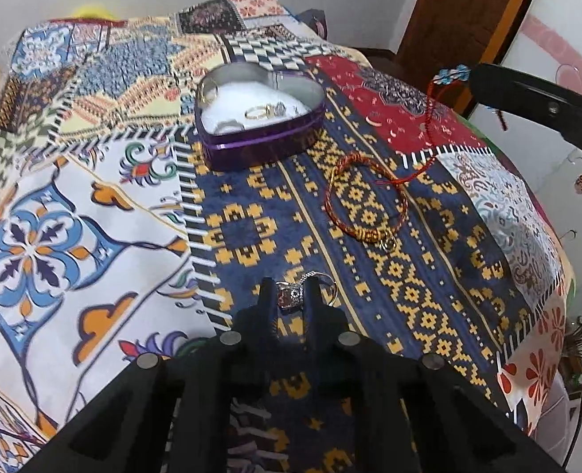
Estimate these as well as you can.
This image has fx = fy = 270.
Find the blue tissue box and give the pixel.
I can't spot any blue tissue box.
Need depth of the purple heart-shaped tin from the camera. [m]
That's 0.164 m.
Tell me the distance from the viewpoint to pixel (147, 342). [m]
Depth: 0.093 m.
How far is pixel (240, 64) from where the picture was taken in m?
Its depth is about 0.197 m.
